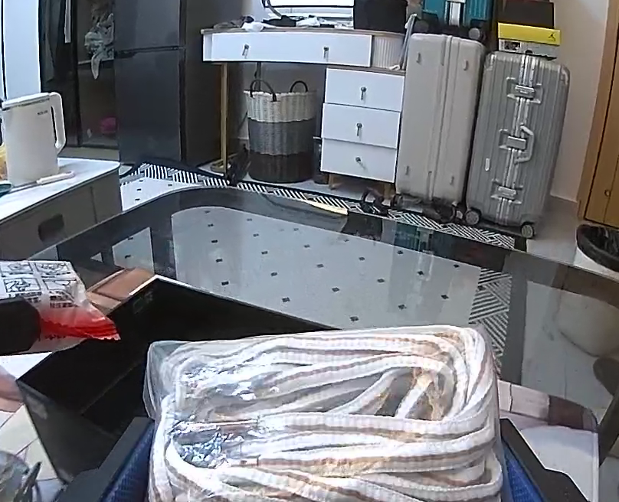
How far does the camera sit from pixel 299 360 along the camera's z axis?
0.389 ft

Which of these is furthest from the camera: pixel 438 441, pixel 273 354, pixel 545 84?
pixel 545 84

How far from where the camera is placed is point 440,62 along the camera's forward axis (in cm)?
171.5

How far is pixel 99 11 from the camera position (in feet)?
7.683

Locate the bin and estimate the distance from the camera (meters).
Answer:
(117,379), 0.255 meters

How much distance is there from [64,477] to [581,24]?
244.3 cm

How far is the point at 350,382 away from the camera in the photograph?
4.33 inches

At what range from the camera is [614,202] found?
2.019m

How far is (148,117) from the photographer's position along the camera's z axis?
7.695 ft

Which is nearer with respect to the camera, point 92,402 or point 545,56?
point 92,402

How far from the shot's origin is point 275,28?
1964 mm

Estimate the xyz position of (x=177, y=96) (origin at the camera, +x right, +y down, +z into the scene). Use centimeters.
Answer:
(-66.0, -78.6, 221.8)

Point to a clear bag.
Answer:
(322,449)

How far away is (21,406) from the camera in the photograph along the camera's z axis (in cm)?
26.6

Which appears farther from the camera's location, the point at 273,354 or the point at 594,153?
the point at 594,153

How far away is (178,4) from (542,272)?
2.149 metres

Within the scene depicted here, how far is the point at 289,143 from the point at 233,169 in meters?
0.375

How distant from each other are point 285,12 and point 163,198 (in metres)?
1.941

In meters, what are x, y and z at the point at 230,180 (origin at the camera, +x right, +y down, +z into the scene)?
(-0.384, -0.344, 2.255)
